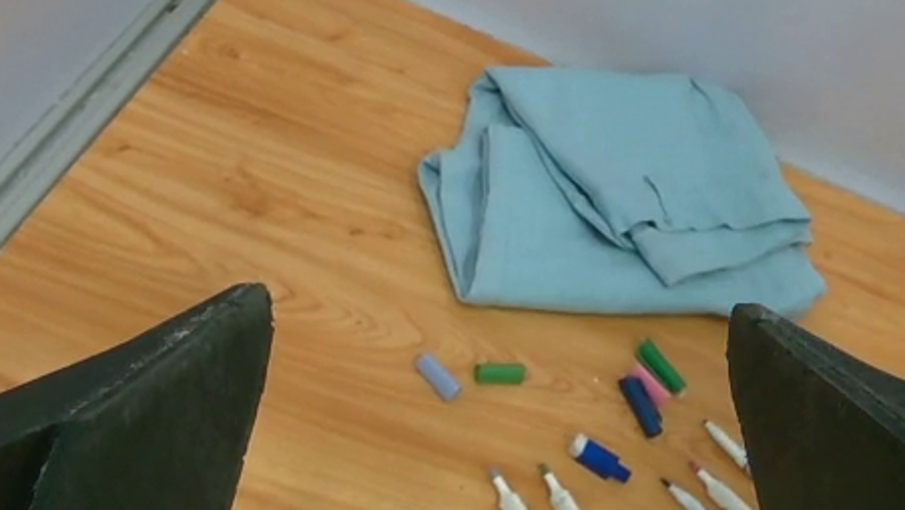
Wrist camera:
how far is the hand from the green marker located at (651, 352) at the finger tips Roughly 40.9 cm.
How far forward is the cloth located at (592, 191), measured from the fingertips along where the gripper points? Looks like 30.0 cm.
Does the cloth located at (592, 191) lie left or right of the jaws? For the cloth located at (592, 191), it's right.
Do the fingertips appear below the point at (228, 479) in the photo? No.
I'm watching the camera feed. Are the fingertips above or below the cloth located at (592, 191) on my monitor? In the photo, the fingertips are below the cloth located at (592, 191).
